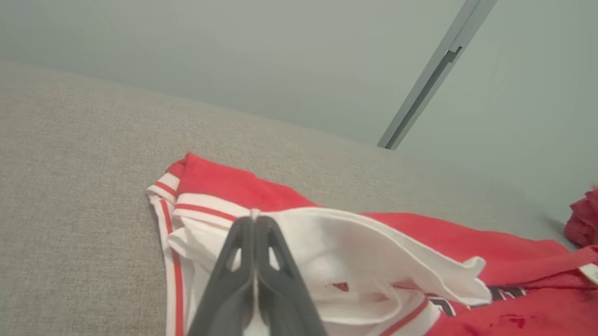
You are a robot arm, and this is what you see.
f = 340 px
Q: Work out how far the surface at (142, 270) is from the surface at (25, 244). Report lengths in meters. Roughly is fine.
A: They're about 0.06 meters apart.
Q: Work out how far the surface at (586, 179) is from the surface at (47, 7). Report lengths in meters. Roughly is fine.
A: They're about 1.53 meters apart.
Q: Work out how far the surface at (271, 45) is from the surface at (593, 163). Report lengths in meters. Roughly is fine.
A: They're about 1.11 meters apart.
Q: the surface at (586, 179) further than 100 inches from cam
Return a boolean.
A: False
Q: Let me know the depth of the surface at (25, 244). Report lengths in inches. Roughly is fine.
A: Maybe 6 inches.
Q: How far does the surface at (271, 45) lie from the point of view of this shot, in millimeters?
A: Roughly 661 millimeters from the viewpoint.
